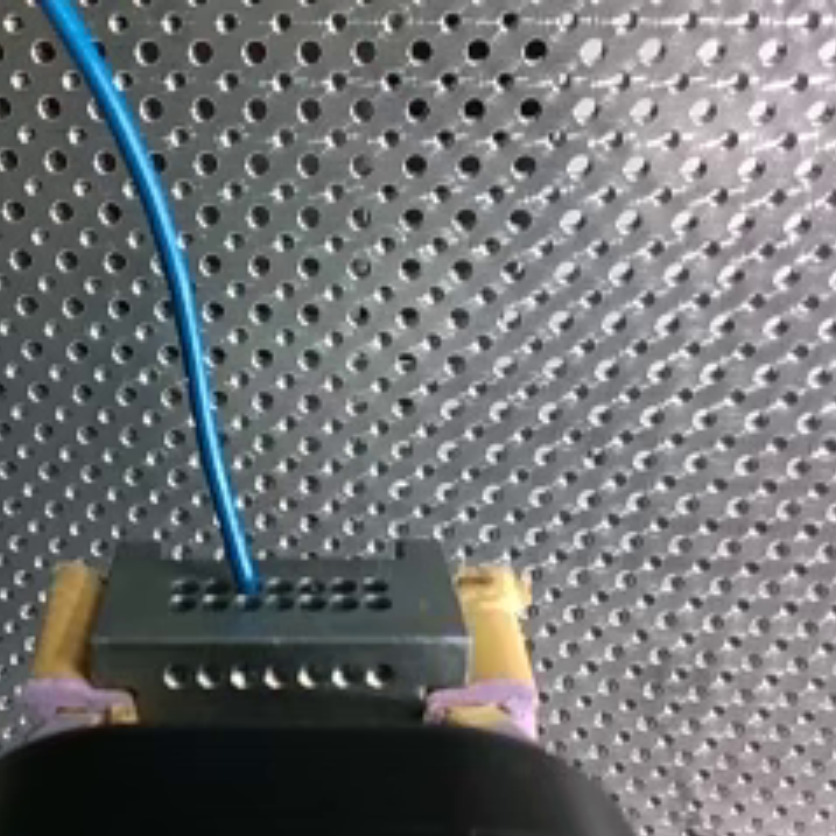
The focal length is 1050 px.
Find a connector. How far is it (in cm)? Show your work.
Pixel: (278, 652)
Edge pixels: (92, 631), (466, 631)
Span in pixels = 466 − 92 = 374 px
Real span ≈ 4.0 cm
Depth = focal length × real span / span in pixels = 1050 × 4.0 / 374 = 11.2 cm
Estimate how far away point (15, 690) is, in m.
0.548
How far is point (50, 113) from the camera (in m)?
0.411
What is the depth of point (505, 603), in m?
0.125
